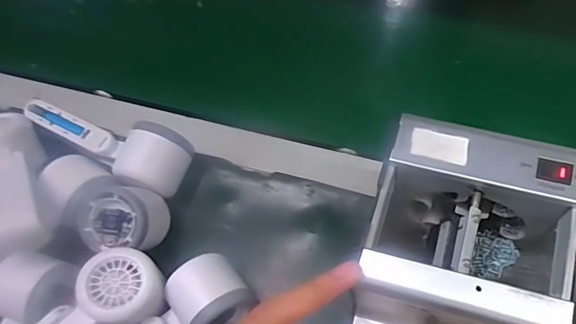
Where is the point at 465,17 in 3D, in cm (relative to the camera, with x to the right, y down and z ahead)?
(57.3, -45.9, 155.3)

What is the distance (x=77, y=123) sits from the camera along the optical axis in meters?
0.468

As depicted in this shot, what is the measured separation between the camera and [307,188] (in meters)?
0.451

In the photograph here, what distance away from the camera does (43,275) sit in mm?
412

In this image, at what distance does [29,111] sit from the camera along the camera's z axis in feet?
1.544

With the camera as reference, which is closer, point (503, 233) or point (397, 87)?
point (503, 233)

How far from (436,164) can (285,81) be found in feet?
2.560

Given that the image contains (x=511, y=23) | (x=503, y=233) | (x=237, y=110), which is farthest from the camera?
(x=511, y=23)

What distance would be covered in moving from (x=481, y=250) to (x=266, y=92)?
0.737m

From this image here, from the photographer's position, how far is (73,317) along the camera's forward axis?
1.231ft

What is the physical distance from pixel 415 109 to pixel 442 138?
148.9 centimetres

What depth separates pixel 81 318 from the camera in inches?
14.57

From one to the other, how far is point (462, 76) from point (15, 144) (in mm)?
1490

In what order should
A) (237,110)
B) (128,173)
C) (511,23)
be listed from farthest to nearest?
(511,23) → (237,110) → (128,173)

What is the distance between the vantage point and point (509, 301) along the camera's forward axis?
249mm

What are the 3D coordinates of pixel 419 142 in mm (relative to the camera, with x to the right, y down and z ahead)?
(85, -12, 305)

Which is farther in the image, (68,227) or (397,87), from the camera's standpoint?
(397,87)

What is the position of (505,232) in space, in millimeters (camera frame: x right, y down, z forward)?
(163, 52, 343)

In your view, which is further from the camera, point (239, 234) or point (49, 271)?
point (239, 234)

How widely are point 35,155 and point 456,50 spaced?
1437mm

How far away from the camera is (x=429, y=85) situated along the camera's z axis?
1676mm

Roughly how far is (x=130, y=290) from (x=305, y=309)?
164 millimetres

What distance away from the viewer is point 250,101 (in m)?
1.014
